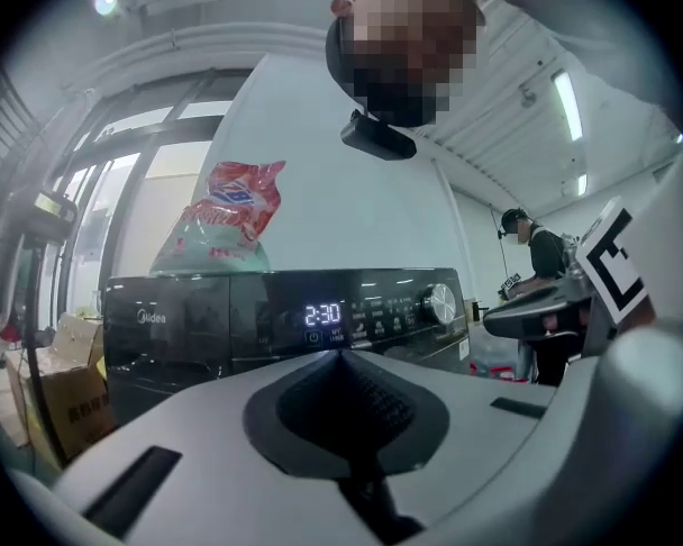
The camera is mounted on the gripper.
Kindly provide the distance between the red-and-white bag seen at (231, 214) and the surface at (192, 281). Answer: 0.122 m.
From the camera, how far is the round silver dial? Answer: 0.245 m.
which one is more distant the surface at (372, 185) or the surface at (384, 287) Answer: The surface at (372, 185).
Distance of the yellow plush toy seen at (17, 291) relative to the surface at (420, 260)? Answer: I can't spot any yellow plush toy.
